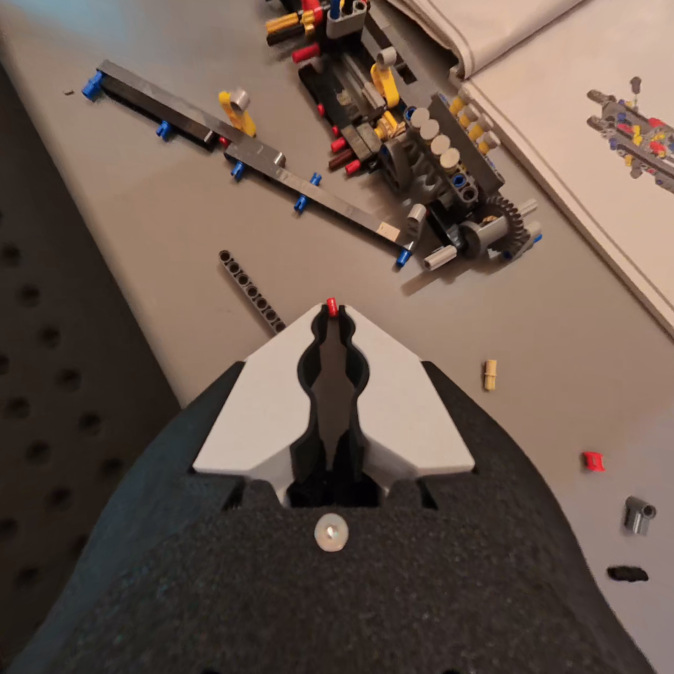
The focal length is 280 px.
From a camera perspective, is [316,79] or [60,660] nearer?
[60,660]

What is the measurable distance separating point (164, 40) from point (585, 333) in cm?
30.0

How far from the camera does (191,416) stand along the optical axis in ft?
0.249

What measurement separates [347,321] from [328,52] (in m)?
0.165

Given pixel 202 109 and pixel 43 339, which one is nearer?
pixel 43 339

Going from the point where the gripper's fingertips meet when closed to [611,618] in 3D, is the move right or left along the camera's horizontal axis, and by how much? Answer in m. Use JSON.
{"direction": "right", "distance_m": 0.043}

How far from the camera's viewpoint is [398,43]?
0.555ft

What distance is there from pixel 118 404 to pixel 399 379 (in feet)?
0.404

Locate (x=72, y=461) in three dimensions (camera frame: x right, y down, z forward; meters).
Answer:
(-0.112, 0.053, 0.120)

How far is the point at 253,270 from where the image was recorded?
15.5 cm

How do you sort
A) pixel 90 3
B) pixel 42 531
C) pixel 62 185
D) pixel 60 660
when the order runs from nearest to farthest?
1. pixel 60 660
2. pixel 42 531
3. pixel 62 185
4. pixel 90 3

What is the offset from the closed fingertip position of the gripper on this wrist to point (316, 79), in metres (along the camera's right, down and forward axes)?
(-0.011, -0.133, 0.011)

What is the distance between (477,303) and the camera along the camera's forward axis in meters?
0.158

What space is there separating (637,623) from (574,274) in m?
0.178

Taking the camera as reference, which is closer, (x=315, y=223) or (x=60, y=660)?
(x=60, y=660)

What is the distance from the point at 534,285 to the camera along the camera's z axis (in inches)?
6.31

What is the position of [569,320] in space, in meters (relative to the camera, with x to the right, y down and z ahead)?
(0.130, -0.009, 0.158)

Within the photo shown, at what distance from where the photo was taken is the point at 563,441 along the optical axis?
14.9 cm

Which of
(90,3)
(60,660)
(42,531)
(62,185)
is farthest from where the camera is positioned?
(90,3)

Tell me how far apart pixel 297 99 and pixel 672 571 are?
32.5cm

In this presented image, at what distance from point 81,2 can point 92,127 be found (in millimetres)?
85

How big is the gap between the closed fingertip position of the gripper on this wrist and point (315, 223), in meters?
0.051

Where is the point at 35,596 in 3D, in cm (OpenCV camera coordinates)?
(-12.0, 10.3, 11.3)

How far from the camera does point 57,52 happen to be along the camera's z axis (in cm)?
16.7

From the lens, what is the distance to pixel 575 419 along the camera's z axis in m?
0.151

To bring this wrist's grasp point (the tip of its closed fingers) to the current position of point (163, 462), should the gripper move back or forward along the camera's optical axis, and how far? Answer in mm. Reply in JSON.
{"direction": "back", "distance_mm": 87}

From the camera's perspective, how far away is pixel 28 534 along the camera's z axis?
4.55 inches
